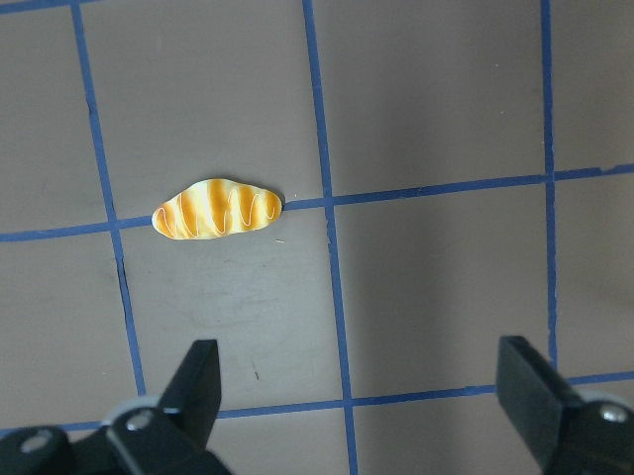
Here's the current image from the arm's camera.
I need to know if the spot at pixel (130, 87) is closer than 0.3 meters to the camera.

No.

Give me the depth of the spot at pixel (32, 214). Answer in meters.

From the viewpoint of this photo, the spot at pixel (32, 214) is 0.510 meters away.

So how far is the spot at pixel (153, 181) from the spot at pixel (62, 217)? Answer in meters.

A straight line from the spot at pixel (153, 181) to the spot at pixel (62, 217) would be 0.110 meters long.

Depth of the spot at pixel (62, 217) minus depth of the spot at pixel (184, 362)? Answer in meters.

With the spot at pixel (184, 362) set to zero depth, the spot at pixel (62, 217) sits at 0.386 meters.

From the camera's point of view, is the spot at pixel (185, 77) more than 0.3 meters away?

Yes.

